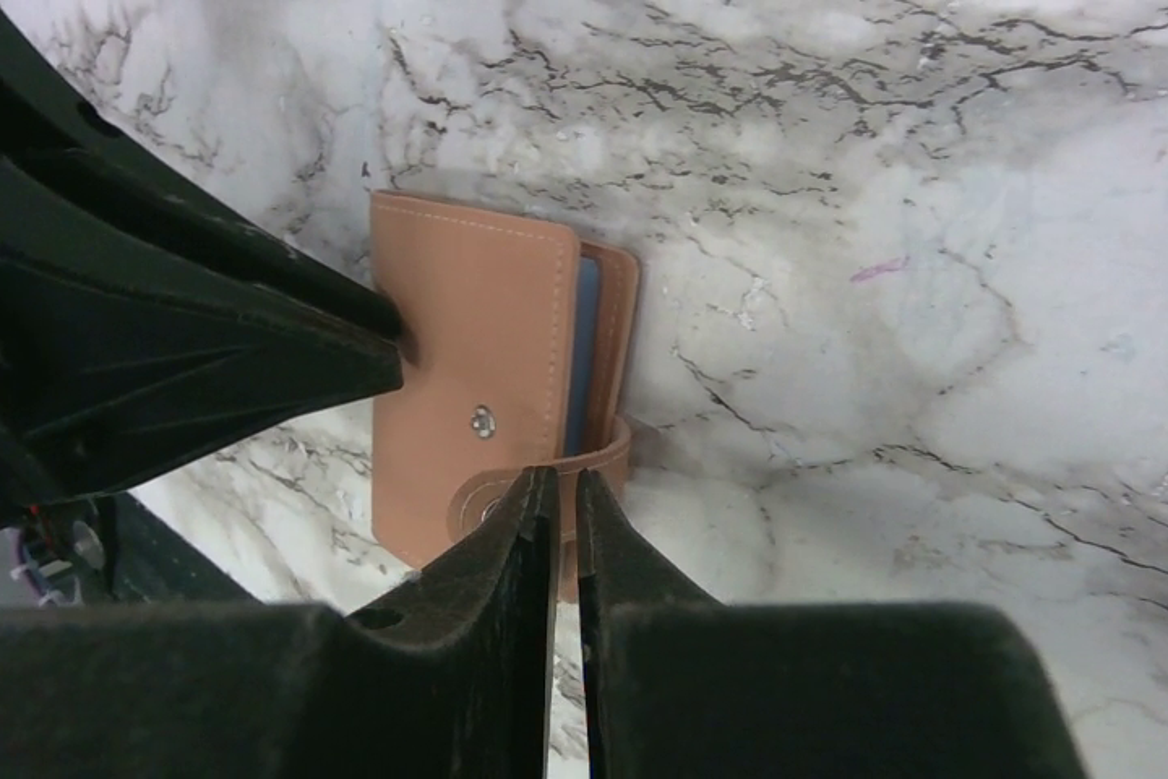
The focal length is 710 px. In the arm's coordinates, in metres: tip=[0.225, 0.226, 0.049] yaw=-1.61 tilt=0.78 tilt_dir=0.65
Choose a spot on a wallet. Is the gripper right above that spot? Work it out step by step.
Wallet: pixel (474, 268)
Going straight down, the gripper lands at: (646, 433)
Error right in the image ≈ -0.036 m
Error up in the image ≈ 0.042 m
Image right, in the arm's axes = (cos(yaw), sin(yaw)) = (cos(-1.61), sin(-1.61)) = (-0.039, -0.999)
Image up, in the arm's axes = (-sin(yaw), cos(yaw)) = (0.999, -0.039)
Move = error right × image right + error up × image up = -0.036 × (-0.039, -0.999) + 0.042 × (0.999, -0.039) = (0.043, 0.034) m
Target = tip + move = (0.225, 0.226) + (0.043, 0.034) = (0.268, 0.260) m
Distance to move = √(0.043² + 0.034²) = 0.055 m
Lined up (within 0.02 m)? 0.055 ≥ 0.02, so no
